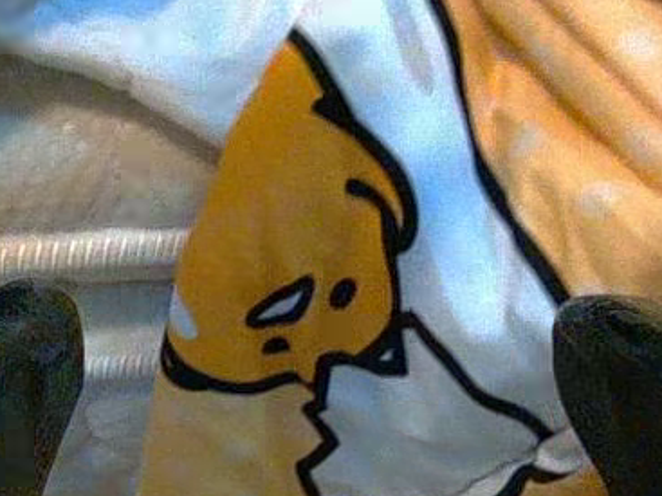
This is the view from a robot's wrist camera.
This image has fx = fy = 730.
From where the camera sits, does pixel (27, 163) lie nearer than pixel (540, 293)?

no

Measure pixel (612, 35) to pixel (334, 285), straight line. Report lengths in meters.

0.11 m

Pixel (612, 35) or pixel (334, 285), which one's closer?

pixel (612, 35)

